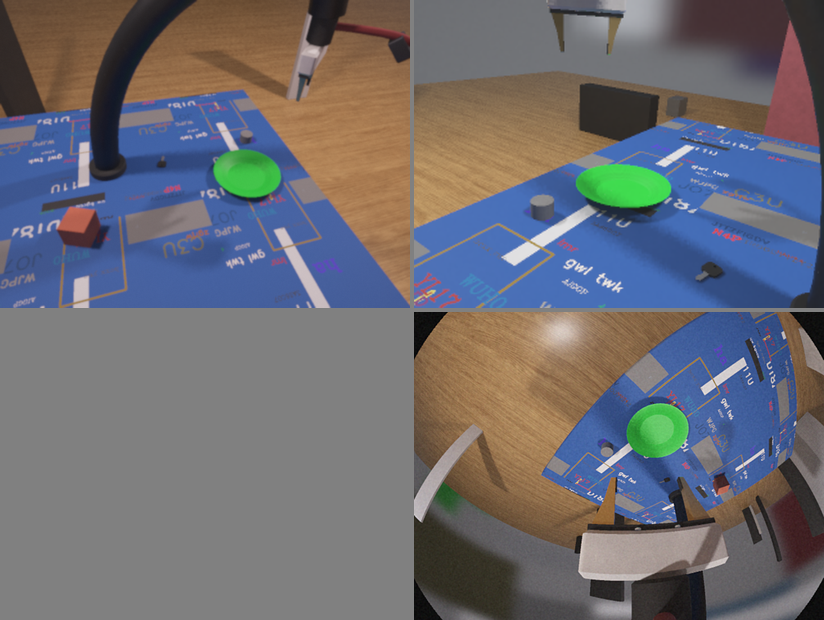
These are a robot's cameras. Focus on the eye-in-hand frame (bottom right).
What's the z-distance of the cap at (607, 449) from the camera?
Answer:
About 38.9 cm.
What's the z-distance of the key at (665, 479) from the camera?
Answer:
About 50.9 cm.
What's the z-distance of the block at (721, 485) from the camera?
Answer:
About 47.4 cm.
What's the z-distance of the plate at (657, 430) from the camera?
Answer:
About 36.7 cm.
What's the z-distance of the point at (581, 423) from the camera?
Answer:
About 35.9 cm.
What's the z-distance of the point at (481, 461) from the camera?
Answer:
About 129.4 cm.
